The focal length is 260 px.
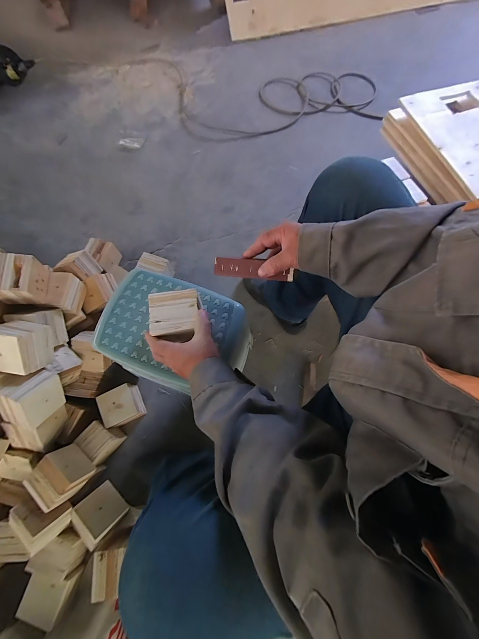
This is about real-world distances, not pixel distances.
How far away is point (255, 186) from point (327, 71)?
2.811 feet

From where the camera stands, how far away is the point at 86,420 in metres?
0.755

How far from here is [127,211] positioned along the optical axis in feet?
3.405

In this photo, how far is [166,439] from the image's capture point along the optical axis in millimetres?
777

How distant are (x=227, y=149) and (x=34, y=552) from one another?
4.956 feet

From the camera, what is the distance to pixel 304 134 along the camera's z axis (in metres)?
1.188

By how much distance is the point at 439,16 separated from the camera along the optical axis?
147.1 centimetres

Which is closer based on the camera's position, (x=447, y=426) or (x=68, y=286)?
(x=447, y=426)

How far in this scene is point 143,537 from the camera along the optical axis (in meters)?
0.289

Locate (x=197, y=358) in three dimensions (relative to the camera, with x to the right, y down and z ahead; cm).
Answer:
(-7.0, 6.6, 43.6)

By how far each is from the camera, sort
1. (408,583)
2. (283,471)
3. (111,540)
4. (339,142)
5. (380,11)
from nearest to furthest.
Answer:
1. (408,583)
2. (283,471)
3. (111,540)
4. (339,142)
5. (380,11)

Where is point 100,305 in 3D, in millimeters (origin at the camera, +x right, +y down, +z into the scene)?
(-426, -42, 793)

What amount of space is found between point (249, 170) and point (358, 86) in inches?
31.98

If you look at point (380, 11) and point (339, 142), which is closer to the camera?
point (339, 142)

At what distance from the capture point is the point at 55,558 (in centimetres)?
66.3

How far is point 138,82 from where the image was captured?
4.298 ft

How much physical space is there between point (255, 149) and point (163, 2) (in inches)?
46.67

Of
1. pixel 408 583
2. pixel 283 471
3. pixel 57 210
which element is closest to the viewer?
pixel 408 583

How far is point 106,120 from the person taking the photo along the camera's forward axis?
1219mm

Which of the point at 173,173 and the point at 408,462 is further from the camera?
the point at 173,173

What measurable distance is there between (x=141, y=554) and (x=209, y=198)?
1086mm

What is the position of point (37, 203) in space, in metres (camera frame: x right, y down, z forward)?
(-0.840, -0.480, 1.076)

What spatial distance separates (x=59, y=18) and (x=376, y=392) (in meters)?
2.400
